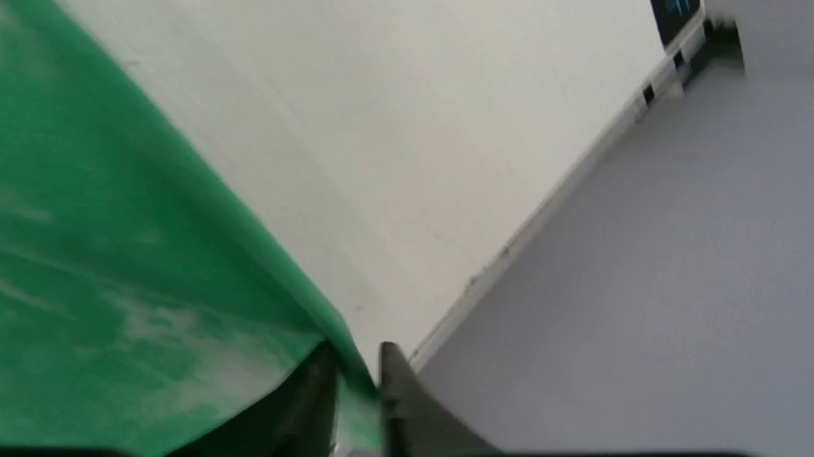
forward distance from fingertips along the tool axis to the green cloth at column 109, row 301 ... 0.026 metres
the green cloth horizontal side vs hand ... left
